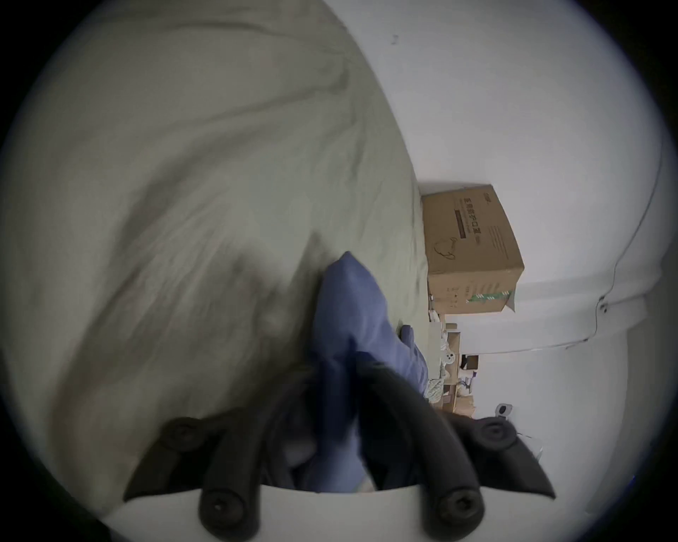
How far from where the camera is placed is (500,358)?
2.181m

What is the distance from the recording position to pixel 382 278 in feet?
0.848

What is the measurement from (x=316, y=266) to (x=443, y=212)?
1138mm

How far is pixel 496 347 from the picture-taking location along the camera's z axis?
220.1 centimetres

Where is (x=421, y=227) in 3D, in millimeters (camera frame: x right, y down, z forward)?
(372, -204, 848)

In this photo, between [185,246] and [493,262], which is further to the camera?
[493,262]

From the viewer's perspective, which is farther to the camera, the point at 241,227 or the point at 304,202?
the point at 304,202

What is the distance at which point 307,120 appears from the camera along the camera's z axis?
136mm

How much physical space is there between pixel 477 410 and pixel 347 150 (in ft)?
11.159

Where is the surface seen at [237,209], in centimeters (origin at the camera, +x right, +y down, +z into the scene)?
(-4.7, -2.9, 8.2)

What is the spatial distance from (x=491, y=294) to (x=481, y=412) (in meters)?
2.481

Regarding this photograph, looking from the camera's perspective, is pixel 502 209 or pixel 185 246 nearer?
pixel 185 246

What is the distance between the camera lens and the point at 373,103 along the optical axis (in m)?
0.382

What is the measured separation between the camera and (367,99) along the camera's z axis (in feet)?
1.112

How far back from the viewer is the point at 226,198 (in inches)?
3.03

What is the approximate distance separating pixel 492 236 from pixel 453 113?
0.651 metres

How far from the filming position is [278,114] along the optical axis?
105mm

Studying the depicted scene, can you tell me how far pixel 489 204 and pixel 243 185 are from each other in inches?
50.04

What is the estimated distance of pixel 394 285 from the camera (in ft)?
1.012

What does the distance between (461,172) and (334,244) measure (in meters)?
1.217

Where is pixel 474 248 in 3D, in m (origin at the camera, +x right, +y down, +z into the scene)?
(0.658, -0.113, 0.835)

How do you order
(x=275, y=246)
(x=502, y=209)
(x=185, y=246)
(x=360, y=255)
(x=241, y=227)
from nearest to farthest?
1. (x=185, y=246)
2. (x=241, y=227)
3. (x=275, y=246)
4. (x=360, y=255)
5. (x=502, y=209)

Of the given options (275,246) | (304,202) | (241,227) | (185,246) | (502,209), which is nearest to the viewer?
(185,246)
